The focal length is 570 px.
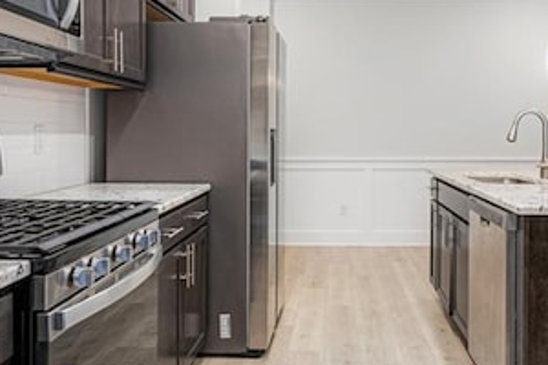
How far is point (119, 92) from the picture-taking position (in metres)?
3.03

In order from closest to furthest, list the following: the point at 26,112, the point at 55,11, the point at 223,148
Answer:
the point at 55,11 < the point at 26,112 < the point at 223,148

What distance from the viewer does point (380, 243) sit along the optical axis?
576 cm

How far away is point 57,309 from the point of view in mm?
1321

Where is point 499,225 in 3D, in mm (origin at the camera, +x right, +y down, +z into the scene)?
(907, 170, 2224)

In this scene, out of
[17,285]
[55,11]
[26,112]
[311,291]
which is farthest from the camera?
[311,291]

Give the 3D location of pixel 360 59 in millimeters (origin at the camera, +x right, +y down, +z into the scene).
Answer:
(895, -1266, 5675)

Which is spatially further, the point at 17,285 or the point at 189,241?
the point at 189,241

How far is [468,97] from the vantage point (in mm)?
5607

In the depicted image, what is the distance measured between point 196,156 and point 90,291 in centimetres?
157

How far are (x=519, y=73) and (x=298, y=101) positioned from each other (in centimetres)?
228

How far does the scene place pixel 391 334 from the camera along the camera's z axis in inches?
132

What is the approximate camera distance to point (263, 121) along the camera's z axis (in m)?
3.03

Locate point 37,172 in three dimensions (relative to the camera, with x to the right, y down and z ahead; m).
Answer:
(-1.01, -0.05, 2.58)

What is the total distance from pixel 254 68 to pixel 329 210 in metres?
3.05

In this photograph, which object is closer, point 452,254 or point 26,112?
point 26,112

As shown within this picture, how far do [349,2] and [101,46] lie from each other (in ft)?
12.6

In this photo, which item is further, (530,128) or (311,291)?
(530,128)

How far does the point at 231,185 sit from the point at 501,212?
1373 mm

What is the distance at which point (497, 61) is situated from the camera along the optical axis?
555cm

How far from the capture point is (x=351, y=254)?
5.44m

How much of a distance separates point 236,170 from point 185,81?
0.53 metres

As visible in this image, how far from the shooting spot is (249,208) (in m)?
3.00
